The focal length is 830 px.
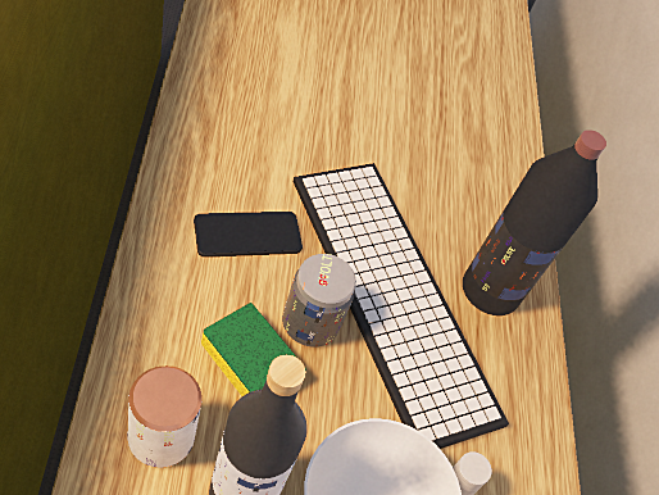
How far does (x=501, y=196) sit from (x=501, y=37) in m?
0.379

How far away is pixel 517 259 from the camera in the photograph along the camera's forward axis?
3.403ft

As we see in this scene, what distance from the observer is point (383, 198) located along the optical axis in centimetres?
119.7

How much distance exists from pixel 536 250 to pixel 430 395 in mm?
222

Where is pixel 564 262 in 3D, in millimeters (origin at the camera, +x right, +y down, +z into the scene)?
(512, 32, 1799)

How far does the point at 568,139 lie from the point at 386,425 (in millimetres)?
1164

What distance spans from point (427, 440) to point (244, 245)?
1.177ft

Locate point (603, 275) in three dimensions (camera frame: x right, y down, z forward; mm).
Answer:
(533, 54, 1607)

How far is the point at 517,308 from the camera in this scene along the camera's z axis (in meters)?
1.154

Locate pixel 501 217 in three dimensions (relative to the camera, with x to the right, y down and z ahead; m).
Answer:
(0.217, -0.038, 1.042)

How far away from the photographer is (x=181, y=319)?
1.035m

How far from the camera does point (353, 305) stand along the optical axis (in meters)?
1.085

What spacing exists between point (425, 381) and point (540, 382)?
0.167 meters

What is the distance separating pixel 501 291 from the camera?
3.585 ft

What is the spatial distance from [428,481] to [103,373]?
399 millimetres

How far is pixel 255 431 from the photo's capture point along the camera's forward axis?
2.425 feet

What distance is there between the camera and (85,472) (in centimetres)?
90.3

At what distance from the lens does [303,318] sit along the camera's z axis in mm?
1000
